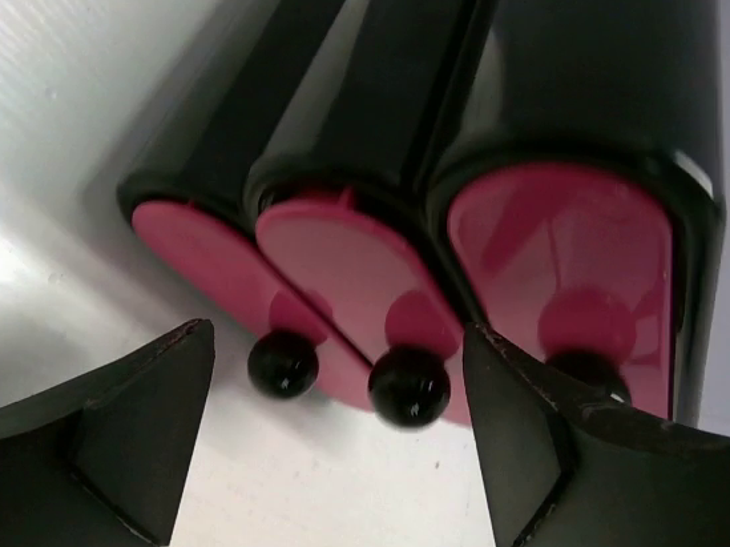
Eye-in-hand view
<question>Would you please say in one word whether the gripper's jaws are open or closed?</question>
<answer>Open</answer>
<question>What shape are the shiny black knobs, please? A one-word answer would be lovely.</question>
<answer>Round</answer>
<question>Is the point at (189, 96) farther from the camera than the point at (649, 165)?</question>
<answer>yep</answer>
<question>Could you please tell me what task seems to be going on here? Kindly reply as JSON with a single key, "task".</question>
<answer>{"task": "reaching for a round knob with the gripper"}</answer>
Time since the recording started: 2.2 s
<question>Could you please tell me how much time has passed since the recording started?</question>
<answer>2.2 seconds</answer>
